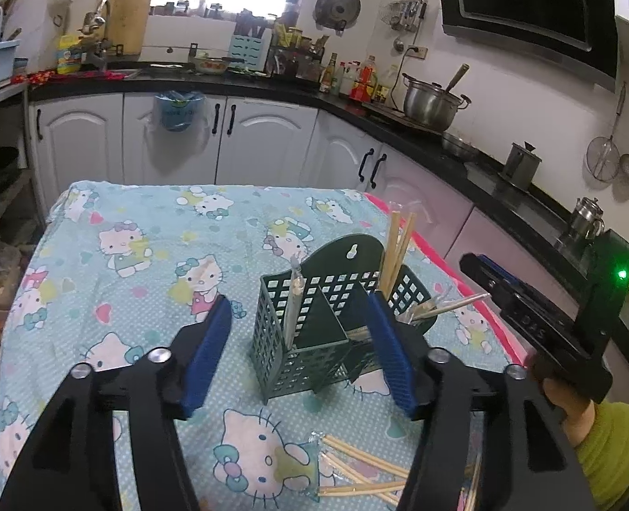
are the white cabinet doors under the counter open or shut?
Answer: The cabinet doors are shut.
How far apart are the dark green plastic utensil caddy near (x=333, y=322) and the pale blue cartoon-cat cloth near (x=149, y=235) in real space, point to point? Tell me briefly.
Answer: That's roughly 13in.
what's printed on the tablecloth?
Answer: It has a repeating print of white cartoon cats with bows, plus small hearts.
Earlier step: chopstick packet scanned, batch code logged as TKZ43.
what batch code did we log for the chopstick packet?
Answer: The logged batch code was TKZ43.
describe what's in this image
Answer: A kitchen seen from a gripper camera, with a utensil holder and chopsticks on a cloth-covered table, a person's hand at the right, and a dark countertop with pots and bottles behind.
